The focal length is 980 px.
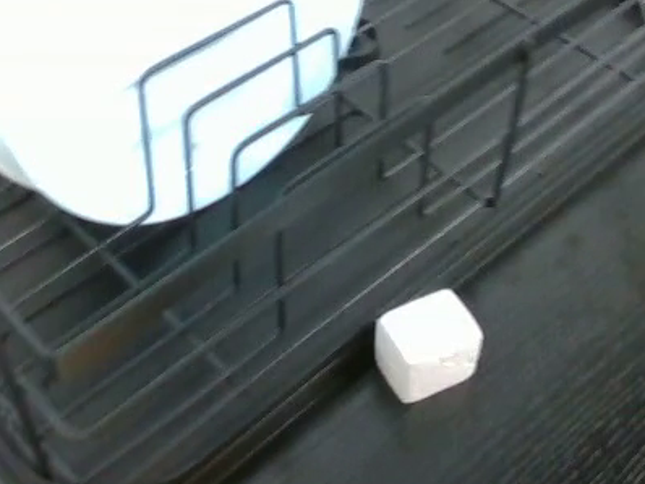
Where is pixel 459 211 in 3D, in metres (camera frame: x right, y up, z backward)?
(0.070, 0.016, -0.496)

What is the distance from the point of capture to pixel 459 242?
0.483 metres

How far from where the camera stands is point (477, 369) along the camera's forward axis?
1.424 ft

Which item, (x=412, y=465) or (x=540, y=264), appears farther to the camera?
(x=540, y=264)

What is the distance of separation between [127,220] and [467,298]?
0.527 ft

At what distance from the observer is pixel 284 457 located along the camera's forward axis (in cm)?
40.9

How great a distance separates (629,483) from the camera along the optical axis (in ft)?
1.322

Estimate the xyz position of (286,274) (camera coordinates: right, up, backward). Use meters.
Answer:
(-0.017, -0.015, -0.467)

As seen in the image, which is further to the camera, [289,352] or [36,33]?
[289,352]

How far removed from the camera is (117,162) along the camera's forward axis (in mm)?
421

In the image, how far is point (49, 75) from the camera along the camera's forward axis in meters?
0.384

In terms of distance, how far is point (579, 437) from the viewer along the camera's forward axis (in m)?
0.420

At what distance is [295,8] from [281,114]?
51 millimetres

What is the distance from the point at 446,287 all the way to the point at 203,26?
165mm

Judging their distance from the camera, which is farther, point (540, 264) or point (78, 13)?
point (540, 264)

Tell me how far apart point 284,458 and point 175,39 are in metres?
0.183

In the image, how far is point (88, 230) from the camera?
1.560 feet

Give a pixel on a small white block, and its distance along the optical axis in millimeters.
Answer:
(428, 345), 410 millimeters
